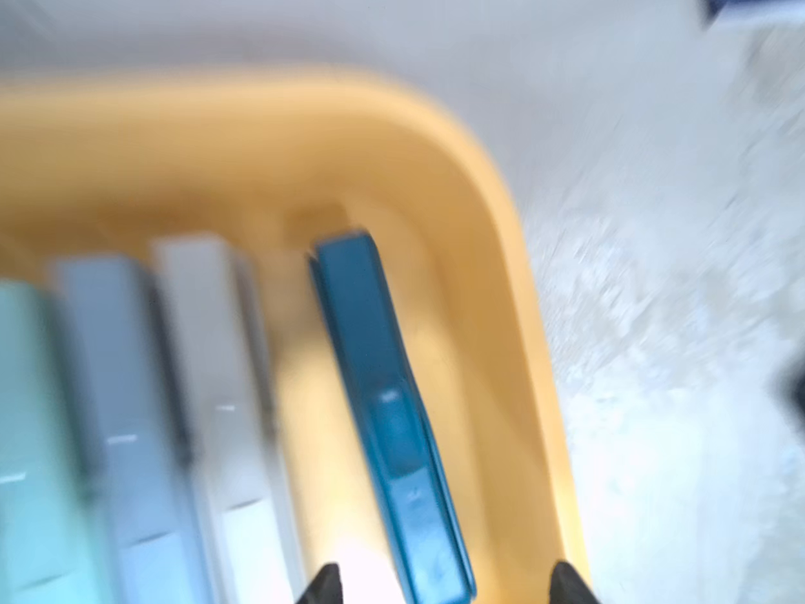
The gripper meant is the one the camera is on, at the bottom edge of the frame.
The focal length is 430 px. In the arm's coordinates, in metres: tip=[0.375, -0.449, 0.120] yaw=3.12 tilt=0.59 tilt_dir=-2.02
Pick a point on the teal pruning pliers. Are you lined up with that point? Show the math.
Teal pruning pliers: at (387, 422)
Going straight down, the gripper lands at: (405, 494)
Gap right in the picture ≈ -0.008 m
Gap up in the picture ≈ 0.025 m
Picture right, in the arm's axes = (cos(yaw), sin(yaw)) = (cos(3.12), sin(3.12)) = (-1.000, 0.022)
Picture up, in the arm's axes = (-sin(yaw), cos(yaw)) = (-0.022, -1.000)
Move = gap right × picture right + gap up × picture up = -0.008 × (-1.000, 0.022) + 0.025 × (-0.022, -1.000) = (0.007, -0.025) m
New position = tip + move = (0.375, -0.449) + (0.007, -0.025) = (0.382, -0.474) m
Distance to move = √(0.007² + (-0.025)²) = 0.026 m
Lined up (within 0.02 m)? 0.026 ≥ 0.02, so no
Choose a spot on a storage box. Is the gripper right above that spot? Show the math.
Storage box: at (487, 228)
Going straight down, the gripper lands at: (405, 494)
Gap right in the picture ≈ 0.020 m
Gap up in the picture ≈ 0.085 m
Picture right, in the arm's axes = (cos(yaw), sin(yaw)) = (cos(3.12), sin(3.12)) = (-1.000, 0.022)
Picture up, in the arm's axes = (-sin(yaw), cos(yaw)) = (-0.022, -1.000)
Move = gap right × picture right + gap up × picture up = 0.020 × (-1.000, 0.022) + 0.085 × (-0.022, -1.000) = (-0.022, -0.085) m
New position = tip + move = (0.375, -0.449) + (-0.022, -0.085) = (0.353, -0.534) m
Distance to move = √((-0.022)² + (-0.085)²) = 0.088 m
Lined up (within 0.02 m)? 0.088 ≥ 0.02, so no
